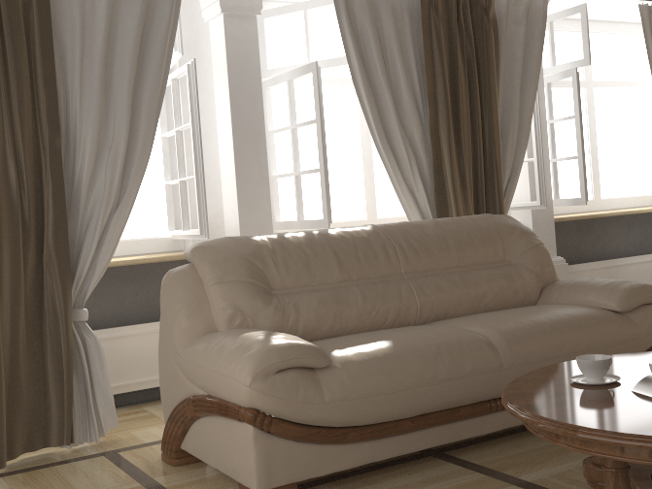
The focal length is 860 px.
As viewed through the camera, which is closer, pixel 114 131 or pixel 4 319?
pixel 4 319

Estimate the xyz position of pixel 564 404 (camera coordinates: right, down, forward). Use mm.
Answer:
(666, 446, 2422)

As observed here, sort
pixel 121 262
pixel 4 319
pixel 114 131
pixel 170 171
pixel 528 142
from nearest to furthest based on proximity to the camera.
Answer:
pixel 4 319 → pixel 114 131 → pixel 121 262 → pixel 170 171 → pixel 528 142

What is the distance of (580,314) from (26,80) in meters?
2.57

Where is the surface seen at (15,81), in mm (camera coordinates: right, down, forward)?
(-1332, -698, 3678)

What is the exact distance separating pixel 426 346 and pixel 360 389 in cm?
35

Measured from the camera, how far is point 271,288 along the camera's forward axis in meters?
3.52

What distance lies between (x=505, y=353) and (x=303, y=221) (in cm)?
189

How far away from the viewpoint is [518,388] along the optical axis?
105 inches

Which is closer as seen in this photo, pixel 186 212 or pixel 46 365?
pixel 46 365

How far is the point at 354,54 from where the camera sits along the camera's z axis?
15.1 ft

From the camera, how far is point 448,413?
3.20 m

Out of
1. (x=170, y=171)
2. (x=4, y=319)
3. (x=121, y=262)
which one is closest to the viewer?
(x=4, y=319)

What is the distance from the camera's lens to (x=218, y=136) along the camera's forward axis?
482 centimetres

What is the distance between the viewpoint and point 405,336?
129 inches

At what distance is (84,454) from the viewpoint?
378cm

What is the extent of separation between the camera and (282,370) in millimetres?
2896

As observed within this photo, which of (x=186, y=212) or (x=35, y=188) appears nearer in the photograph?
(x=35, y=188)

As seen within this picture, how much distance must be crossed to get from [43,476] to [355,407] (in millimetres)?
1391

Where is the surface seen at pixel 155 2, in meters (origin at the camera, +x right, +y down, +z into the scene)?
(-0.81, -1.16, 4.10)

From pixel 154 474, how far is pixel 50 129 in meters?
1.54

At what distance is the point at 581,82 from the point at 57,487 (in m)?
4.95

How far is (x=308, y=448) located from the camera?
2932 mm
